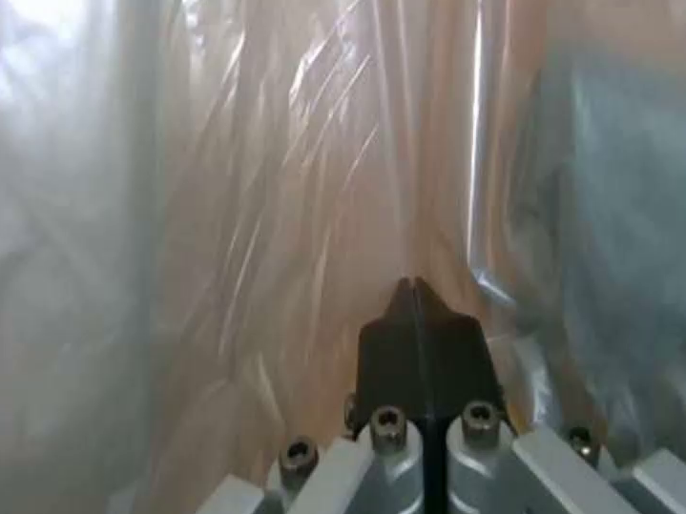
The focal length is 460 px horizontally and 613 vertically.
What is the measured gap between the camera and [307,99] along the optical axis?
15.7 centimetres

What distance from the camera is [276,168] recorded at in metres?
0.158

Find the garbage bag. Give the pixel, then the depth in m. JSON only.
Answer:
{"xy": [256, 155], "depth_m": 0.158}

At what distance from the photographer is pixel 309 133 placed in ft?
0.517

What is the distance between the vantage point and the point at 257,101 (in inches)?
6.17
